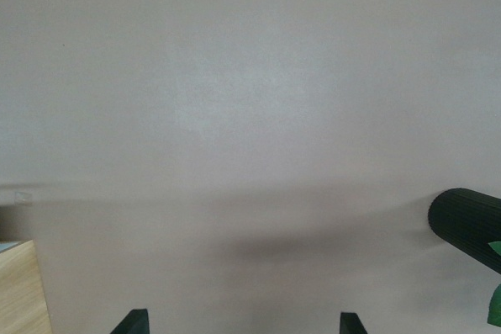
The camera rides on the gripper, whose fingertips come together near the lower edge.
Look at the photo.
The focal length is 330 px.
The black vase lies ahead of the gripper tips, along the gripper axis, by 0.28 m.
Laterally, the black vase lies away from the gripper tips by 0.29 m to the right.
